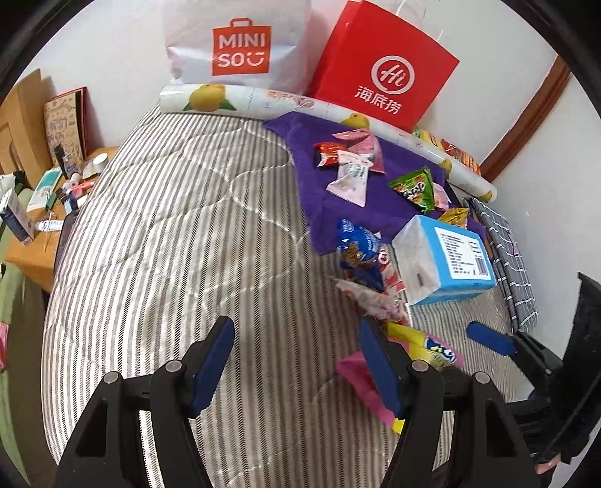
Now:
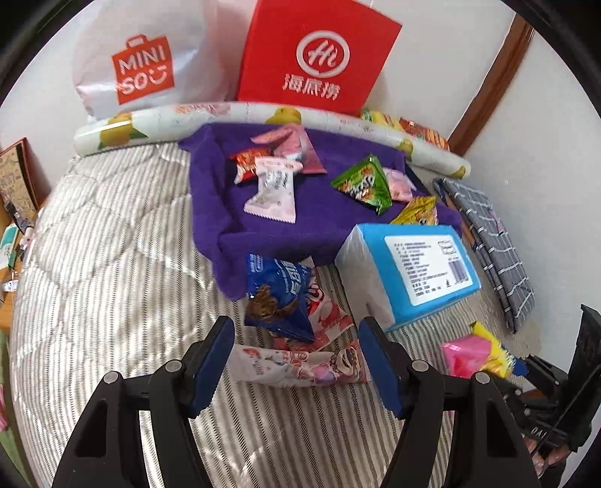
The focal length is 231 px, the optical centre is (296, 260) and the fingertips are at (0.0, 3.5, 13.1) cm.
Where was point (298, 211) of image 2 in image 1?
[367, 199]
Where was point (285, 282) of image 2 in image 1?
[368, 243]
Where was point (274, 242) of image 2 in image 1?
[357, 215]
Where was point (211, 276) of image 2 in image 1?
[301, 233]
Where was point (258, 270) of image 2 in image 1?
[350, 231]
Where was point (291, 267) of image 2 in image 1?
[371, 234]
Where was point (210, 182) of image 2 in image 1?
[308, 160]
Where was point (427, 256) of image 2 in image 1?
[461, 248]
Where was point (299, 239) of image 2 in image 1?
[373, 217]
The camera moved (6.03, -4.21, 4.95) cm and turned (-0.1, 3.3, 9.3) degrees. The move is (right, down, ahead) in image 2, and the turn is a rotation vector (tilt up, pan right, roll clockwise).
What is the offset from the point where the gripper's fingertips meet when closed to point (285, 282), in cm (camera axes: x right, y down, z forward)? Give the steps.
Same point in image 1: (368, 243)
Lens distortion: small
Corrected for the turn = (368, 243) rotated by (0.1, -3.3, -9.3) degrees = (350, 233)
Shift in x = 350 - 285 = 65 px
Pixels from centre = 350 - 296 = 54 px
Depth = (focal length × move right - pixels from centre × move ahead) / shift = (231 × 6.03 - 54 × 4.95) / 65 = (1392.93 - 267.3) / 65 = 1125.63 / 65 = 17.3 cm
Right of the camera = (x - centre x) × depth / focal length = (285 - 296) × 17.3 / 231 = -0.8 cm
Down from the camera = (y - centre y) × depth / focal length = (282 - 260) × 17.3 / 231 = 1.6 cm
From the fingertips = (right, down, depth) - fingertips = (-0.8, 1.6, 17.3) - (0.0, 3.5, 13.1) = (-0.8, -1.9, 4.2) cm
Between the fingers? no
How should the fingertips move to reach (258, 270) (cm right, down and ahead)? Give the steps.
Same point in image 1: (350, 231)
Lens distortion: small
Corrected for the turn = (350, 231) rotated by (0.1, -3.3, -9.3) degrees = (331, 224)
Shift in x = 331 - 258 = 73 px
Pixels from centre = 331 - 296 = 35 px
Depth = (focal length × move right - pixels from centre × move ahead) / shift = (231 × 6.03 - 35 × 4.95) / 73 = (1392.93 - 173.25) / 73 = 1219.68 / 73 = 16.7 cm
Right of the camera = (x - centre x) × depth / focal length = (258 - 296) × 16.7 / 231 = -2.7 cm
Down from the camera = (y - centre y) × depth / focal length = (270 - 260) × 16.7 / 231 = 0.7 cm
From the fingertips = (right, down, depth) - fingertips = (-2.7, 0.7, 16.7) - (0.0, 3.5, 13.1) = (-2.7, -2.8, 3.6) cm
Between the fingers? no
